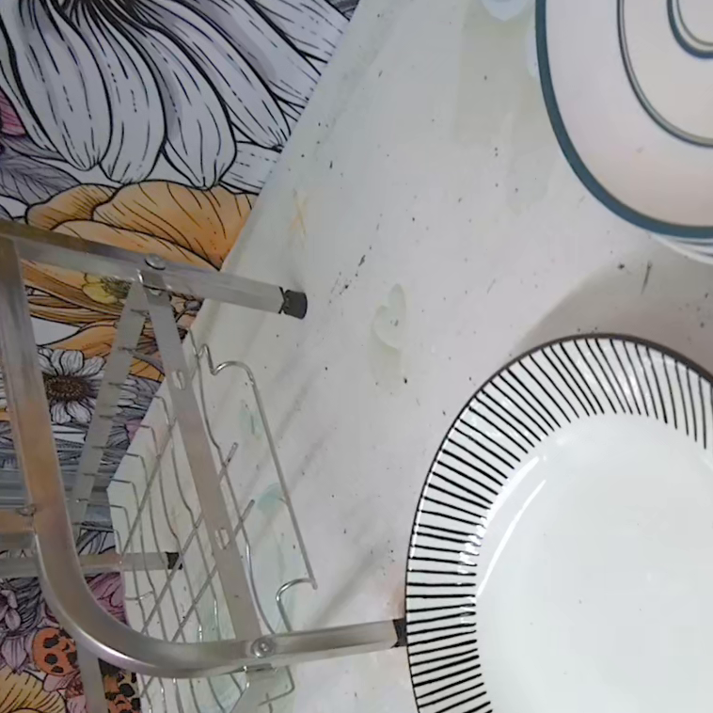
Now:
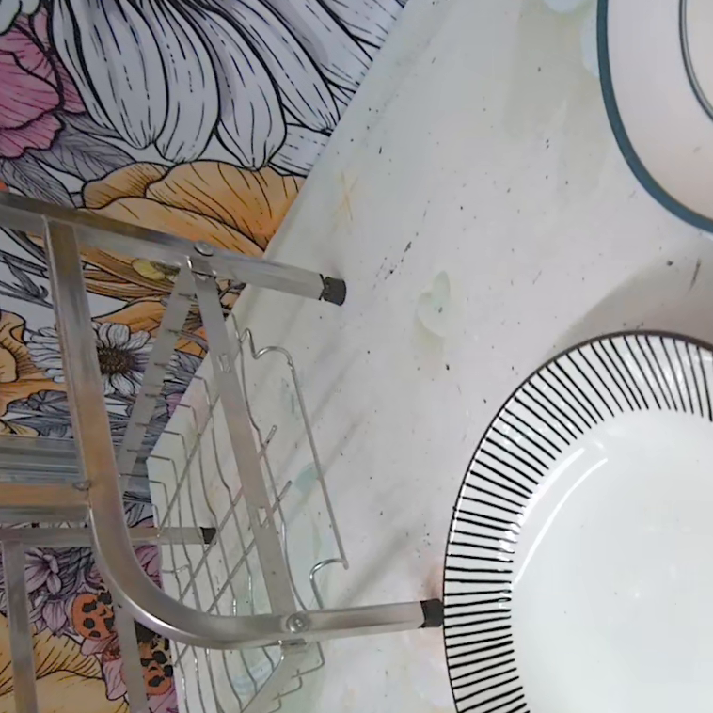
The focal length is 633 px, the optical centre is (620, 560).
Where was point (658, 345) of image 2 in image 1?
[609, 348]
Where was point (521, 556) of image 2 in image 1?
[483, 568]
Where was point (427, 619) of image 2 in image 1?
[398, 638]
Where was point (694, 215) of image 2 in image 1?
[638, 216]
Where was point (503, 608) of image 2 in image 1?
[467, 622]
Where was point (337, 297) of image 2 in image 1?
[297, 310]
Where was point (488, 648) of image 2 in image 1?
[454, 664]
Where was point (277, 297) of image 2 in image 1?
[237, 312]
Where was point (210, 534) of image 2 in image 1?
[174, 559]
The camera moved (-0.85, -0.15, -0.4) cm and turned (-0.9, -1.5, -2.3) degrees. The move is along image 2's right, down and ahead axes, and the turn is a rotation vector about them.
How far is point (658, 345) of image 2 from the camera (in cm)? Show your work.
In image 1: (609, 348)
Lens distortion: small, but non-square pixels can throw off triangulation
Estimated depth ≈ 21.9 cm
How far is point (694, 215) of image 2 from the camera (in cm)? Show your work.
In image 1: (638, 216)
Lens distortion: small, but non-square pixels can throw off triangulation
Estimated depth ≈ 20.9 cm
